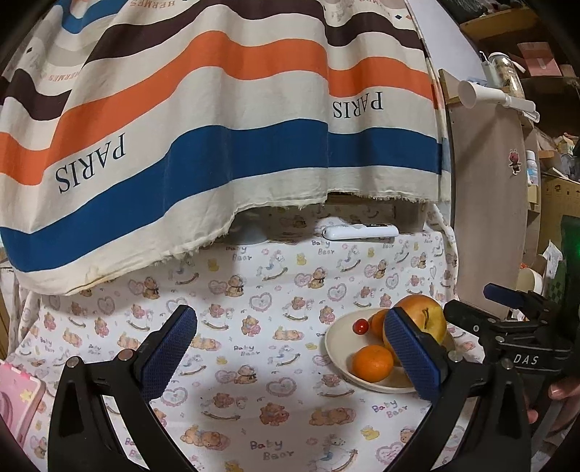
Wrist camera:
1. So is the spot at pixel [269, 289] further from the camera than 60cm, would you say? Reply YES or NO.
NO
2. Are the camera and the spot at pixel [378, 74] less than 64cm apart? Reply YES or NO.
YES
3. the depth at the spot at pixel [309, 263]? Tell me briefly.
34.8cm, roughly.
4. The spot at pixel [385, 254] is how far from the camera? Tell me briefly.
39.2cm or so.
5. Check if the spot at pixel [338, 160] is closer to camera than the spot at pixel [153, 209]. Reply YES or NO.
NO
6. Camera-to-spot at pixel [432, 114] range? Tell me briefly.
Around 29.5cm.
